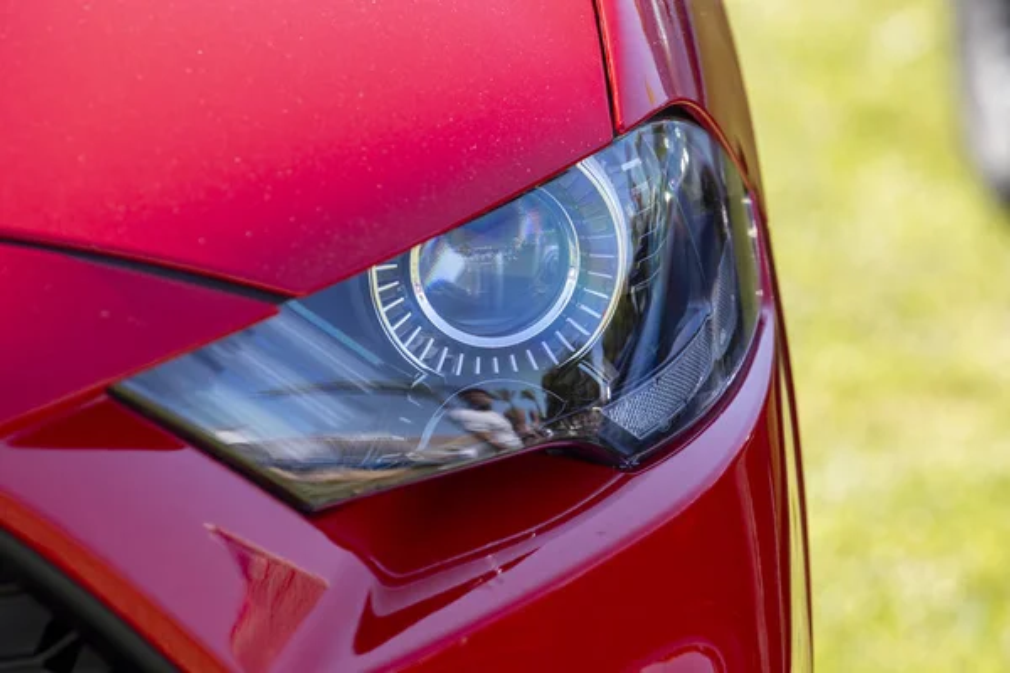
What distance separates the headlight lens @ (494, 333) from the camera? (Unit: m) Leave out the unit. 1.39
